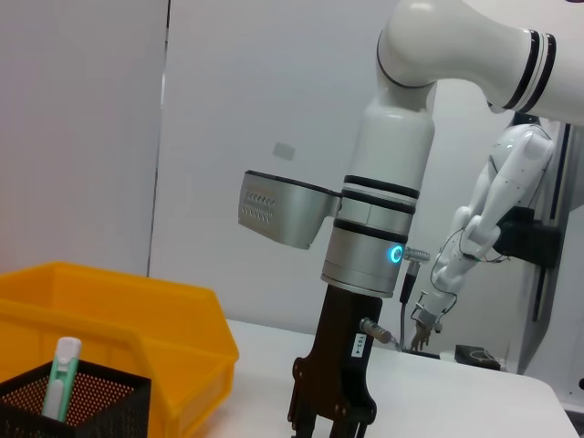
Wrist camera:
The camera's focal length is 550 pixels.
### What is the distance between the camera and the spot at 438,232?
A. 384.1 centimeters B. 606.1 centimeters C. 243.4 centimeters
C

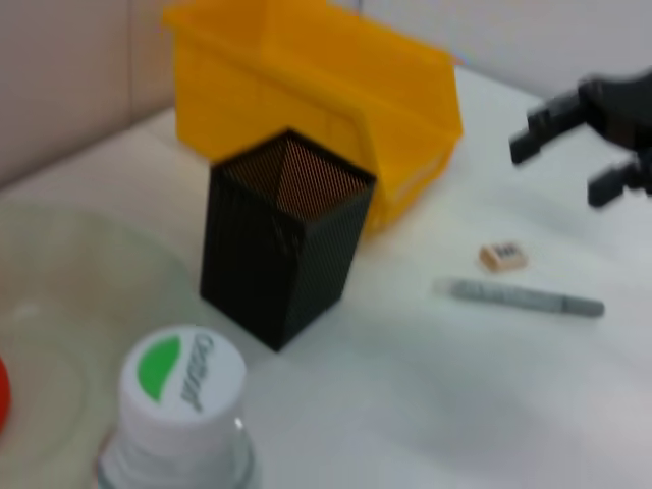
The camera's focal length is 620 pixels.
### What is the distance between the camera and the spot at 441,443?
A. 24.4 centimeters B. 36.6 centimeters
B

